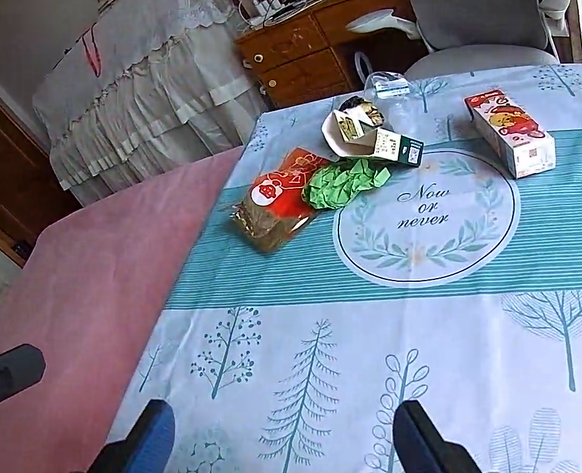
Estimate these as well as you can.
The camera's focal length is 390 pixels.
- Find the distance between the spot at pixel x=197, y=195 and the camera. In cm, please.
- Maybe 97 cm.
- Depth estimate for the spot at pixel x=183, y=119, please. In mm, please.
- Maybe 1585 mm.
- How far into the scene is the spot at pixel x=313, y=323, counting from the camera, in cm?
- The spot at pixel x=313, y=323 sits about 34 cm away.
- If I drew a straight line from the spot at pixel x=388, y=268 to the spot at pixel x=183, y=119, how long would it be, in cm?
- About 147 cm, straight-line.
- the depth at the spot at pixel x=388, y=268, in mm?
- Somewhere near 343 mm.
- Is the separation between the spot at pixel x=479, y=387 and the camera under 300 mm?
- Yep
